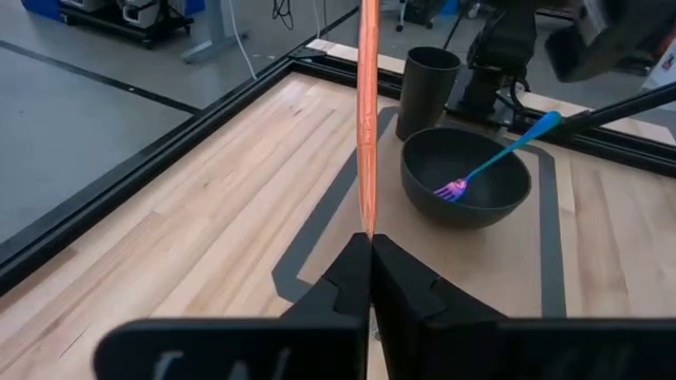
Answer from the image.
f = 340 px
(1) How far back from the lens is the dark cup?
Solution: ~0.473 m
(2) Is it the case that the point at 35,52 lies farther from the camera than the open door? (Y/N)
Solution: Can't see any open door
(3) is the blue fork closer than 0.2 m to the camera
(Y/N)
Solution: N
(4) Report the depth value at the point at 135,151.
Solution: ~1.843 m
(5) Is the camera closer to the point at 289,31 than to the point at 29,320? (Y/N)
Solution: N
